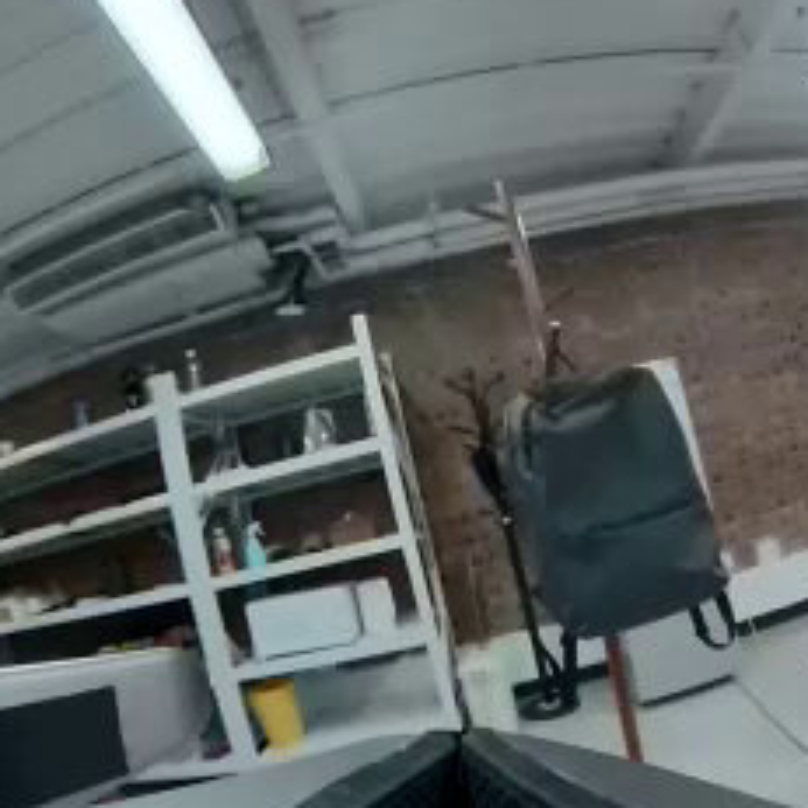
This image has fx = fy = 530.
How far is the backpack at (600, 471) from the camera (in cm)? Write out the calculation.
Physical size: about 39.8 cm
Opposite edges: (576, 374), (639, 625)
Size in the image = sqrt((639 - 576)^2 + (625 - 374)^2) = 259 px
Depth = focal length * physical size / size in the image = 530 * 39.8 / 259 = 81.4 cm
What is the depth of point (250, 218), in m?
2.386
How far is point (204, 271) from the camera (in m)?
2.351
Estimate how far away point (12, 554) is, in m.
2.452
